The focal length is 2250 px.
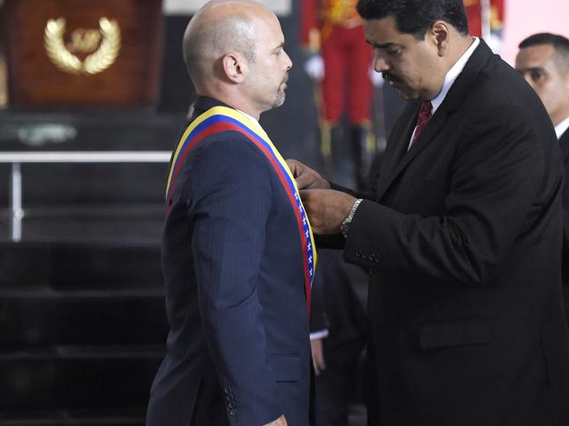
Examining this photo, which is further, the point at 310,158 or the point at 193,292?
the point at 310,158

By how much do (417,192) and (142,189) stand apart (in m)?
8.52

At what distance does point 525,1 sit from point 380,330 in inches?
482

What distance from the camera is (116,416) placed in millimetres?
8317

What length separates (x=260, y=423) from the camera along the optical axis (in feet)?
13.3

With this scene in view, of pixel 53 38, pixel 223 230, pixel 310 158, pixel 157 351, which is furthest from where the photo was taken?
pixel 310 158

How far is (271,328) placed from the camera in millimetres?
4224

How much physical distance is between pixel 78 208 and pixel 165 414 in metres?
8.58

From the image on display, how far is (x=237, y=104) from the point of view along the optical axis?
14.1 ft

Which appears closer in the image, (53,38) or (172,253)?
(172,253)

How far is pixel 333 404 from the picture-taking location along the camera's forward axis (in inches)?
277

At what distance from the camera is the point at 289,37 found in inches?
622

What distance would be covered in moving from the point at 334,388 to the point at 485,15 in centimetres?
725

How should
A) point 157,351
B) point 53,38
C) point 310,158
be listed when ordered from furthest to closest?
1. point 310,158
2. point 53,38
3. point 157,351

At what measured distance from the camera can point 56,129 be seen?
1287 centimetres

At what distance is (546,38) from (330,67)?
742 centimetres

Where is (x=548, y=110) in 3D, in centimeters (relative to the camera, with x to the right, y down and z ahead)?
(75, -29, 636)

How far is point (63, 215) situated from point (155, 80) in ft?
5.06

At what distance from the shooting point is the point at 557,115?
6.36 m

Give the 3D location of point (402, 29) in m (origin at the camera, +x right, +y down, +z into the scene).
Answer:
(0.23, -0.36, 4.45)

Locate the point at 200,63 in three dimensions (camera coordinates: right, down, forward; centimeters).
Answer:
(-16, -28, 427)

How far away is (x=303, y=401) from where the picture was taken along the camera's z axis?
14.3 ft

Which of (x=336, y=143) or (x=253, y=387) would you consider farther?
(x=336, y=143)
